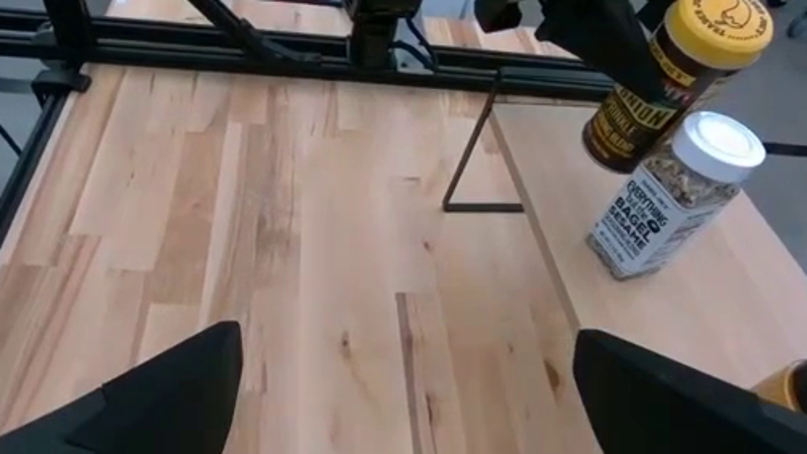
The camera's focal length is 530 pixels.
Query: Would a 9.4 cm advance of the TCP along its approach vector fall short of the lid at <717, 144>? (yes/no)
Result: Yes.
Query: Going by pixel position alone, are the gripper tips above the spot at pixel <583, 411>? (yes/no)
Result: Yes.
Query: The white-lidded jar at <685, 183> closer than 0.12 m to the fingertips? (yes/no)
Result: No.
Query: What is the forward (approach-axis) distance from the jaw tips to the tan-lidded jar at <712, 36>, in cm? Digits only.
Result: 18.2
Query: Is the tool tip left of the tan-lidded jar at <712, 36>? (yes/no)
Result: Yes.
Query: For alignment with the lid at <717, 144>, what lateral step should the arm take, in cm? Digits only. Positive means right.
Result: 18.0
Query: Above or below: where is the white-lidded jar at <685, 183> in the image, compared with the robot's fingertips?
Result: Above.
